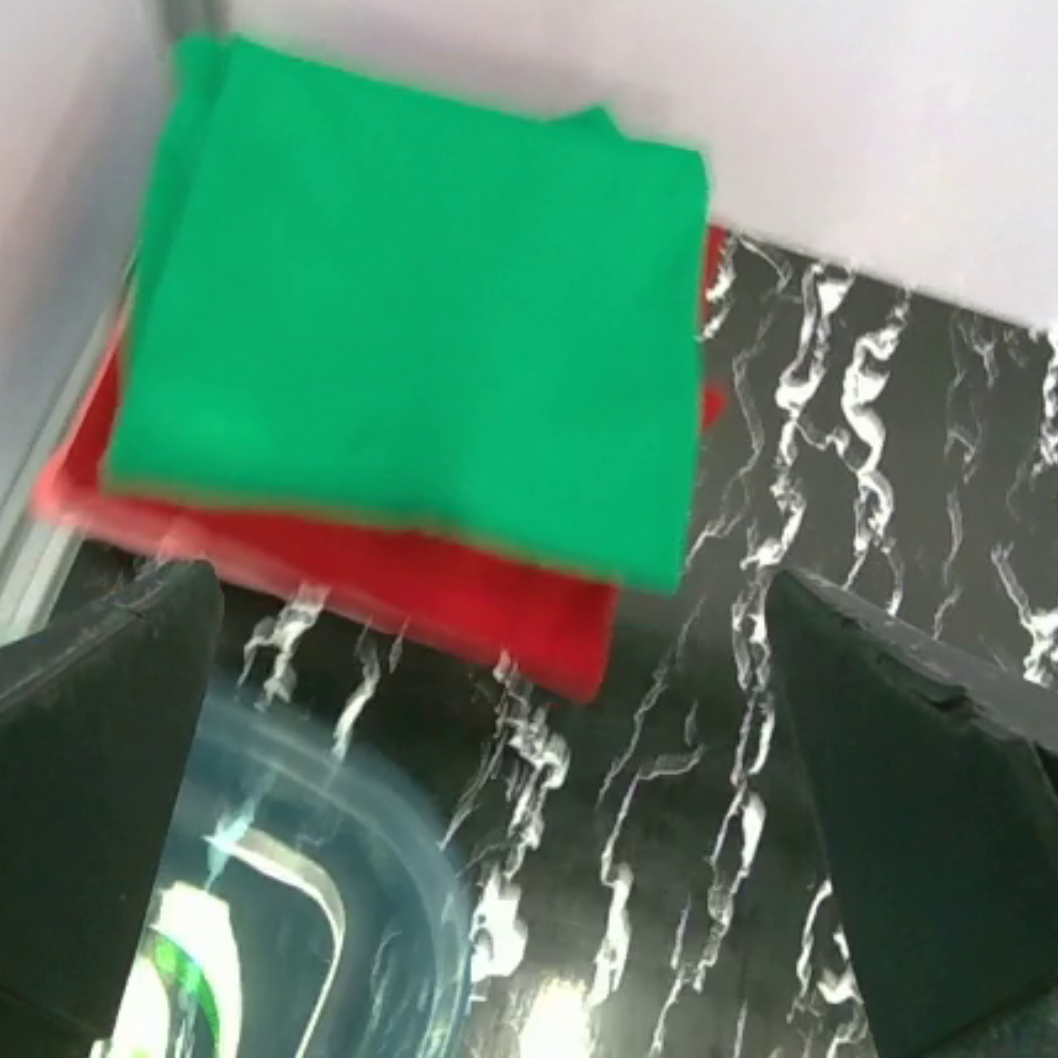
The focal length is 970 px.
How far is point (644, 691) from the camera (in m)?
0.473
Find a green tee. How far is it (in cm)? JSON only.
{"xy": [415, 371], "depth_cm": 36.7}
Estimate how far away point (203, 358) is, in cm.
34.5
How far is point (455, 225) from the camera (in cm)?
39.3
